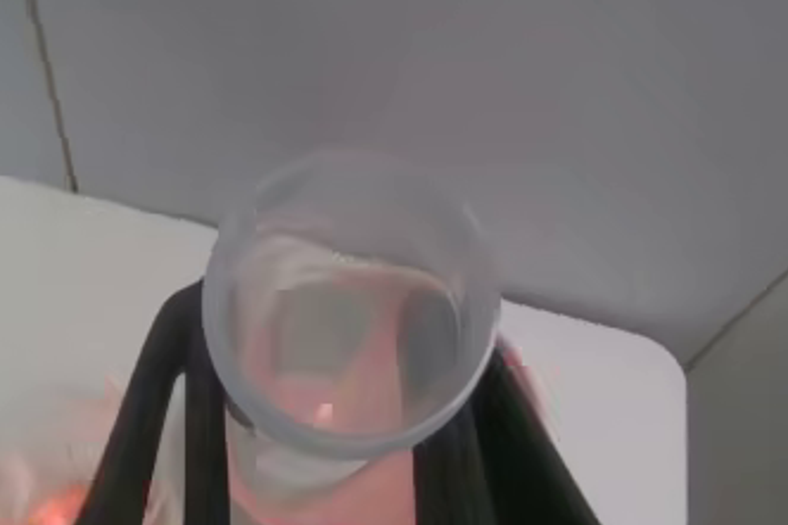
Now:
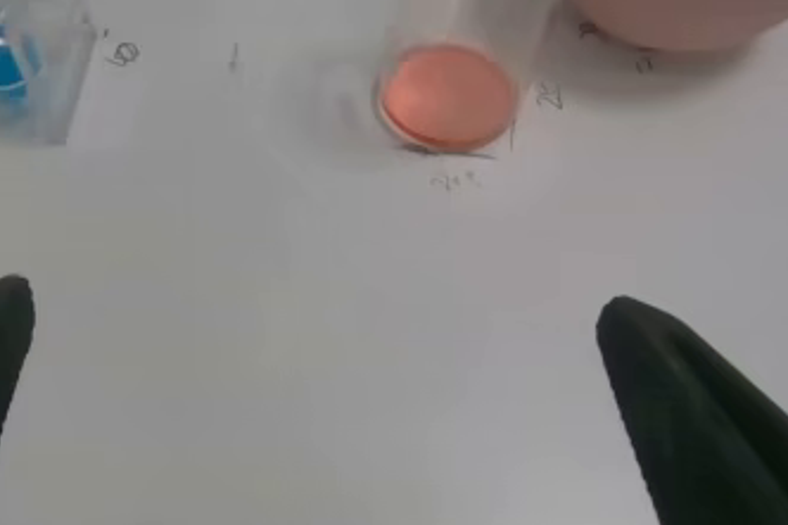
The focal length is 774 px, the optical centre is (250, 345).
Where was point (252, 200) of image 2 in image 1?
out of view
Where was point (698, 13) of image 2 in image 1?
out of view
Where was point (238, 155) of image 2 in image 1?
out of view
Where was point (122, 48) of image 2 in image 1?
out of view
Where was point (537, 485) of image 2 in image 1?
out of view
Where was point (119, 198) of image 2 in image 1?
out of view
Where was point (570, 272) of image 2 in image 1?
out of view
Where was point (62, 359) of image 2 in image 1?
out of view
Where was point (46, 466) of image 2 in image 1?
out of view
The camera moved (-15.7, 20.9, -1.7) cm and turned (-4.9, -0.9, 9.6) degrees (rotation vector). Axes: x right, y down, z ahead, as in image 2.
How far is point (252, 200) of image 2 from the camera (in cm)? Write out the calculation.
Match in image 1: out of view, so can't triangulate
Depth by eye ≈ 38.5 cm
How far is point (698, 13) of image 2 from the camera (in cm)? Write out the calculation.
Match in image 1: out of view, so can't triangulate
Depth by eye ≈ 34.9 cm
